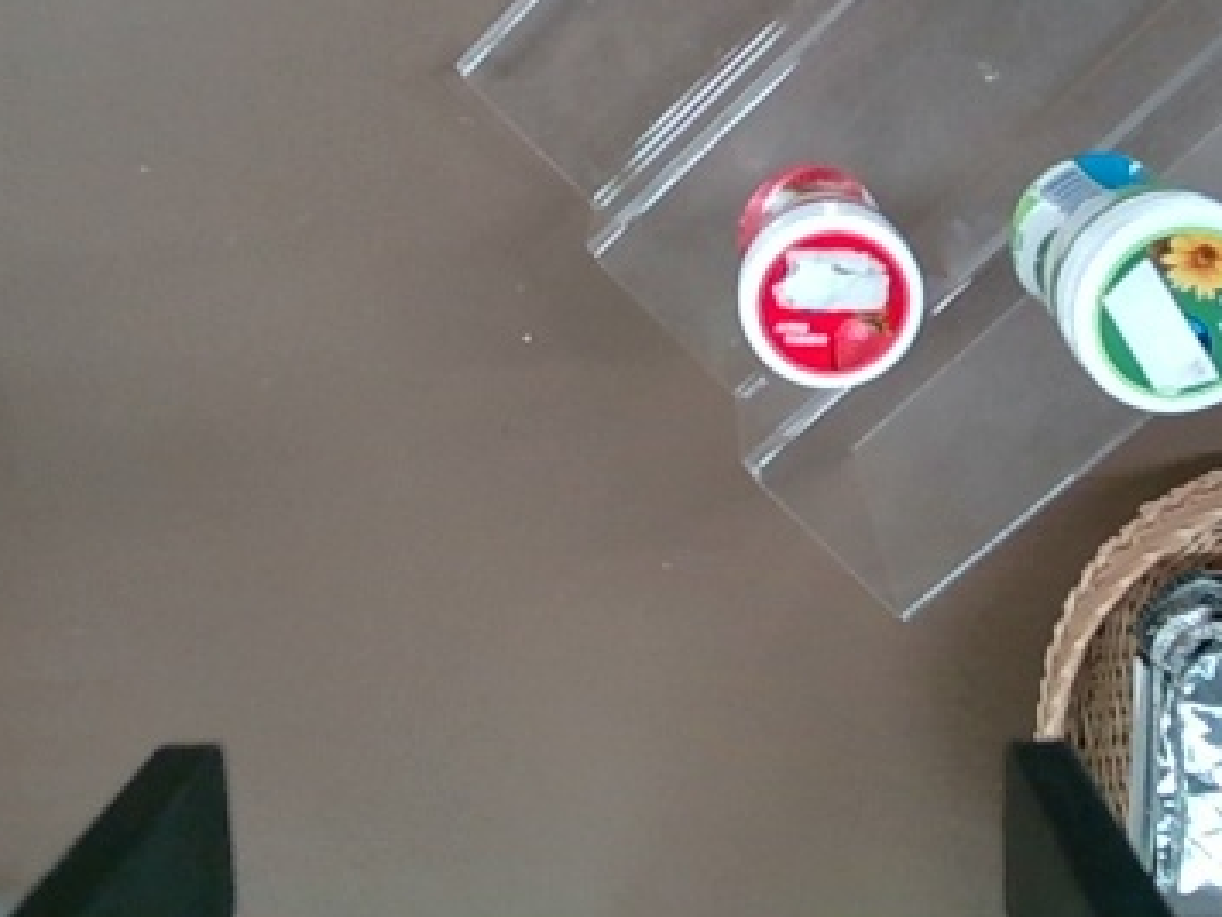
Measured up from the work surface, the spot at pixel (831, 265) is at 17.0 cm.
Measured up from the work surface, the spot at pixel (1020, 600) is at 0.0 cm.
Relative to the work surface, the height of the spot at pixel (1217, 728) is 6.4 cm.
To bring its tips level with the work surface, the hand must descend 41.0 cm.
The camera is 54.4 cm above the work surface.
